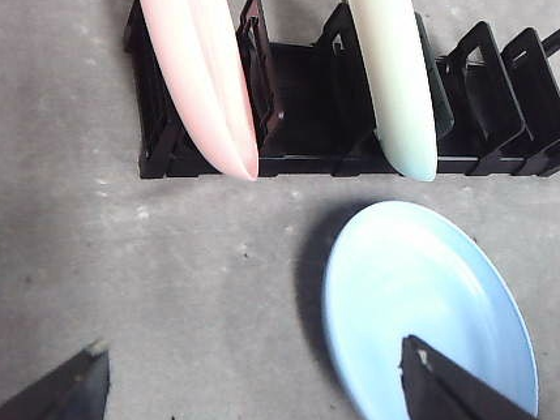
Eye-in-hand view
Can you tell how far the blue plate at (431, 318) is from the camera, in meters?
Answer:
0.464 metres.
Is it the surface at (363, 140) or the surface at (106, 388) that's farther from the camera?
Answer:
The surface at (363, 140).
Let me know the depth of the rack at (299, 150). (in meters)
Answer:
0.457 metres.
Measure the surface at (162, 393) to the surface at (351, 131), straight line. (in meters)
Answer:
0.234 metres.
